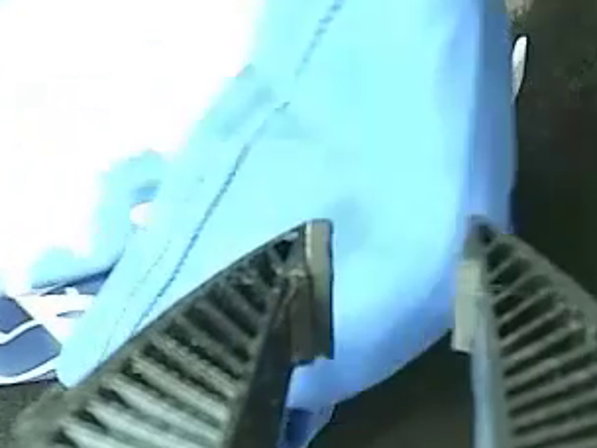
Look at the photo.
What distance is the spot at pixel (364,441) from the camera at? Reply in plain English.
The spot at pixel (364,441) has a depth from the camera of 28.6 centimeters.
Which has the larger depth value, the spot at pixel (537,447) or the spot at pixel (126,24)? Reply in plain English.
In terms of distance to the camera, between the spot at pixel (537,447) and the spot at pixel (126,24) the larger belongs to the spot at pixel (126,24).
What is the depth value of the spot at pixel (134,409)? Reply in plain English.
The camera depth at the spot at pixel (134,409) is 9.8 centimeters.
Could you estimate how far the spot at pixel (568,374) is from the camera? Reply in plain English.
The distance from the camera to the spot at pixel (568,374) comes out to 9.8 centimeters.
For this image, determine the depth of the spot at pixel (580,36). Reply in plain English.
The distance between the lens and the spot at pixel (580,36) is 24.3 centimeters.
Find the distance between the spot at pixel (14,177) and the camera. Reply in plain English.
From the viewpoint of this photo, the spot at pixel (14,177) is 26.7 centimeters away.
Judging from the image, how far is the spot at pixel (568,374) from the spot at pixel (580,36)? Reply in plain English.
Taking depth into account, the spot at pixel (568,374) and the spot at pixel (580,36) are 16.9 centimeters apart.
